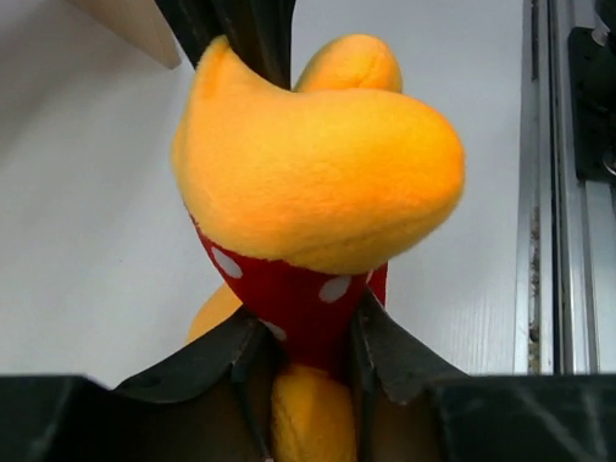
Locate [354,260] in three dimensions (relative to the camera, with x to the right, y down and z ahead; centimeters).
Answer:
(0.9, 0.5, 8.7)

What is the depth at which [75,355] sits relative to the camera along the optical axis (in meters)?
0.357

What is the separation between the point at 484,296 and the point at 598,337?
0.289 ft

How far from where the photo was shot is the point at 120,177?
0.435m

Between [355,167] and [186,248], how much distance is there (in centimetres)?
33.6

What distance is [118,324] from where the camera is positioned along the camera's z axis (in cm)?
36.7

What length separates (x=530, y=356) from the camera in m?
0.345

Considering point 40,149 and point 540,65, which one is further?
point 540,65

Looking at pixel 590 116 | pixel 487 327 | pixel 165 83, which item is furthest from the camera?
pixel 165 83

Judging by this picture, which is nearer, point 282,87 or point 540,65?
point 282,87

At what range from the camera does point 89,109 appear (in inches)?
18.81

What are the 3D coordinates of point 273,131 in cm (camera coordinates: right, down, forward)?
(-0.6, -1.8, 8.5)

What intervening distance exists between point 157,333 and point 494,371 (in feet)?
0.821

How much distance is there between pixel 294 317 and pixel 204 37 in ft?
0.221

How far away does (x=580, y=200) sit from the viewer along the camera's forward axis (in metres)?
0.404

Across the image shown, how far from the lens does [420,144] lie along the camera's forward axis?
0.082 m

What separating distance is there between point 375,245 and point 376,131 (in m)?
0.020

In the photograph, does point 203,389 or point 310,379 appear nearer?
point 203,389

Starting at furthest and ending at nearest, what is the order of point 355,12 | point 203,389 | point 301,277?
1. point 355,12
2. point 301,277
3. point 203,389

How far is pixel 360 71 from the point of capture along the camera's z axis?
11.2cm

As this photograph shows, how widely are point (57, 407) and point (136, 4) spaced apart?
49.7cm

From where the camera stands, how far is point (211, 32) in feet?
0.366

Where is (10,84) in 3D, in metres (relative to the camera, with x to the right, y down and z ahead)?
(-0.300, -0.148, 0.497)
